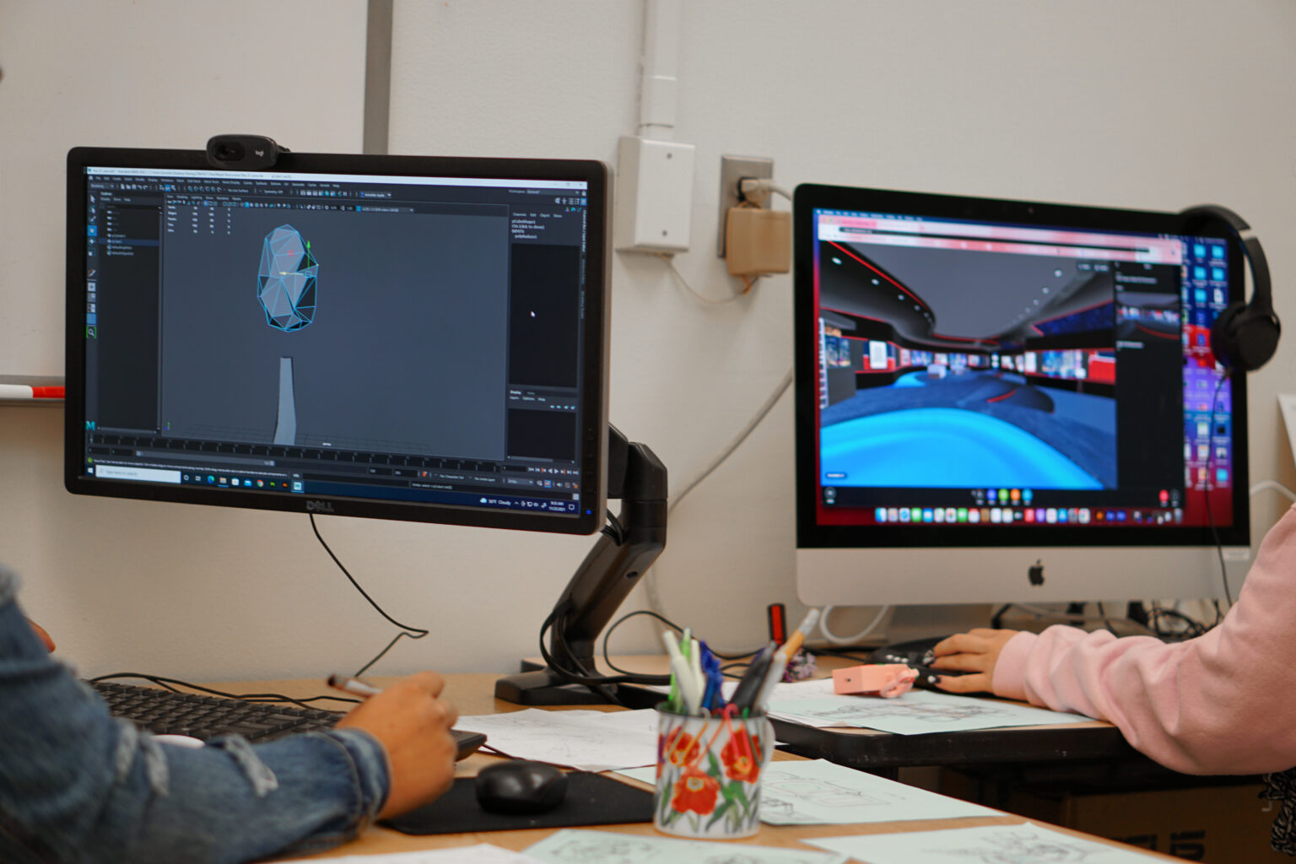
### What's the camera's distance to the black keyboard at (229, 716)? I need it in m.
1.47m

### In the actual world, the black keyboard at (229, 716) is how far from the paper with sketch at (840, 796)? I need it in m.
0.50m

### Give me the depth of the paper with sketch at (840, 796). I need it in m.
1.40m

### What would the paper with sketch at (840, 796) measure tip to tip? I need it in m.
0.29m

